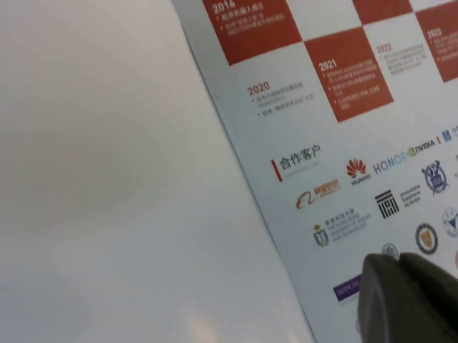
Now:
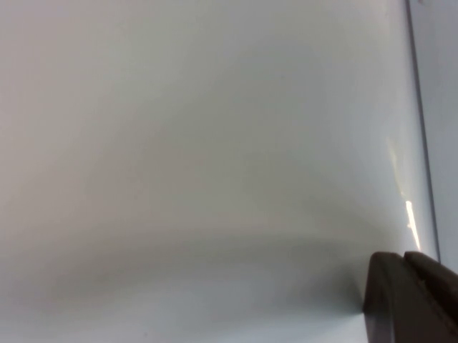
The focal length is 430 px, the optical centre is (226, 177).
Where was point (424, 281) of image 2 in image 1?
on the gripper
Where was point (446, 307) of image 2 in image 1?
on the gripper
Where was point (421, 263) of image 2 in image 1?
on the gripper
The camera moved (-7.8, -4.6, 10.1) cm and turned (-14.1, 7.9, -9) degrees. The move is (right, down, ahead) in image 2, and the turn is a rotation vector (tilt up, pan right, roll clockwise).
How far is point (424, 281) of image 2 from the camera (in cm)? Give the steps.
Same point in image 1: it moves with the camera, so can't triangulate
Depth ≈ 9.4 cm
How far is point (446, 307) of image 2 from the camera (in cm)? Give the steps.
Same point in image 1: it moves with the camera, so can't triangulate
Depth ≈ 8.4 cm
